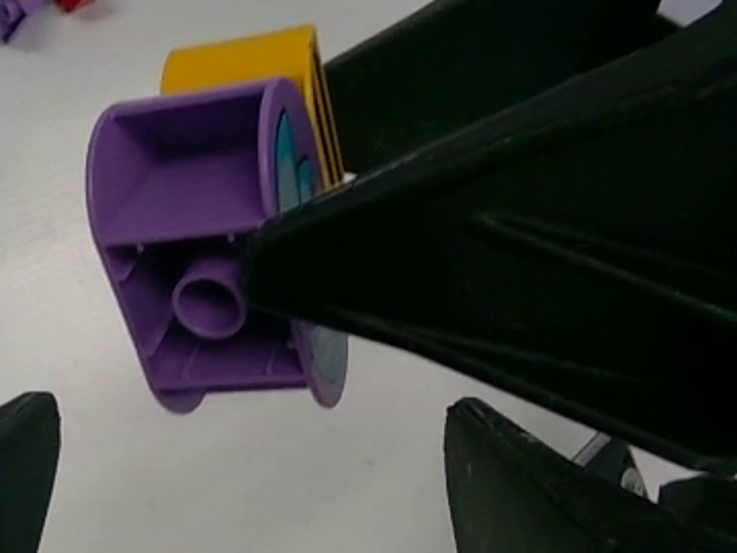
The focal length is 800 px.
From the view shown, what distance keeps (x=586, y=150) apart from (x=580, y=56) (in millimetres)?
76

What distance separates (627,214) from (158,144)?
0.07 meters

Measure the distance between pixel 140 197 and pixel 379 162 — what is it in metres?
0.07

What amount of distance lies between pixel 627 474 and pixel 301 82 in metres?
0.55

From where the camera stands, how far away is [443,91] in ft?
0.59

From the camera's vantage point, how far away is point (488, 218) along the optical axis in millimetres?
116

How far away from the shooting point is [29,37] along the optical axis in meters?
0.36

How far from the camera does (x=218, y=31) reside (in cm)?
44.0

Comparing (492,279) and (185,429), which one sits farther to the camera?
(185,429)

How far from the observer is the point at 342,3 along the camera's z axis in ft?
1.68

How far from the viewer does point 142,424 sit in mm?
363

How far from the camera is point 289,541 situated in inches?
16.01

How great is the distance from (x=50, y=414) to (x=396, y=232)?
7.4 centimetres

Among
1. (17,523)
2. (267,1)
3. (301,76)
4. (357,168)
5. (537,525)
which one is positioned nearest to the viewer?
(537,525)

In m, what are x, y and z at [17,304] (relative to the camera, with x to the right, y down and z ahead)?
(-0.153, 0.012, 0.334)

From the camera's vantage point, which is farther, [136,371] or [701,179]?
[136,371]

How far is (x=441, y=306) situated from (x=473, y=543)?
3.8cm

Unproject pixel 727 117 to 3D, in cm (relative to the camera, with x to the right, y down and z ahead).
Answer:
(4.6, -2.0, 11.0)

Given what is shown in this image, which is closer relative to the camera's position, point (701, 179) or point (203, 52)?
point (701, 179)

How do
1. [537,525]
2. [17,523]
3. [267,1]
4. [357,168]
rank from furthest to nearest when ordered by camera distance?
[267,1]
[357,168]
[17,523]
[537,525]

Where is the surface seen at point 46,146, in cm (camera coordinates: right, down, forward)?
(-14.8, -6.0, 35.8)

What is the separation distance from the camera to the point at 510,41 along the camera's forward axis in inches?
6.96

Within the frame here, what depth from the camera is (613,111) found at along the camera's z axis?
0.11 meters
